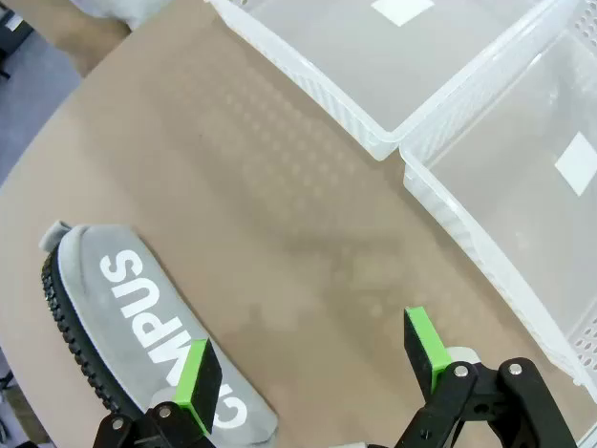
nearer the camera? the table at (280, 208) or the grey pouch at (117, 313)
the grey pouch
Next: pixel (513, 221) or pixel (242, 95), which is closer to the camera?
pixel (513, 221)
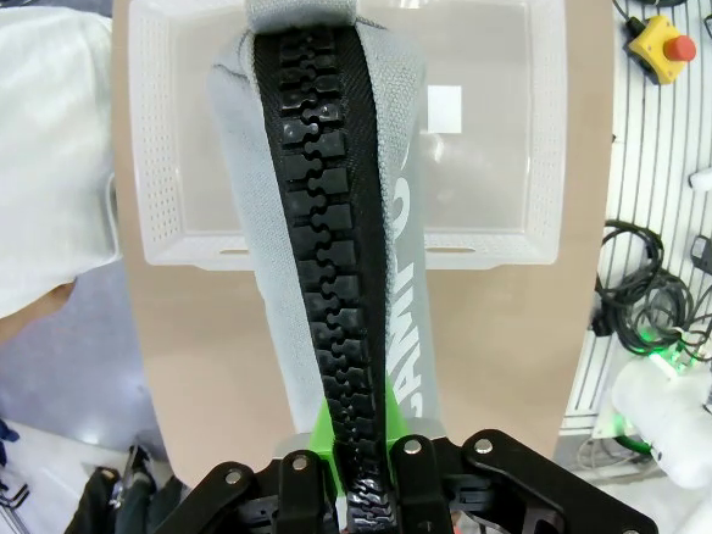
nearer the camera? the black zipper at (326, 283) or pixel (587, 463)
the black zipper at (326, 283)
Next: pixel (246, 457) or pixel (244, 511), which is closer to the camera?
pixel (244, 511)
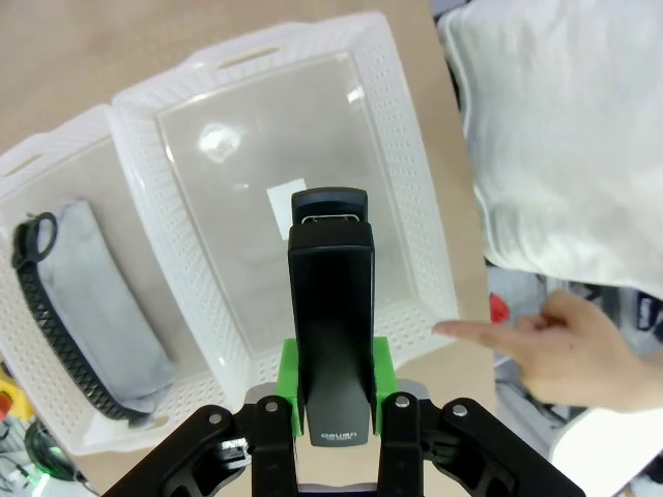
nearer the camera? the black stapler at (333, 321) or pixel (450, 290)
the black stapler at (333, 321)
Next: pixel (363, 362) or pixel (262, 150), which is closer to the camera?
pixel (363, 362)
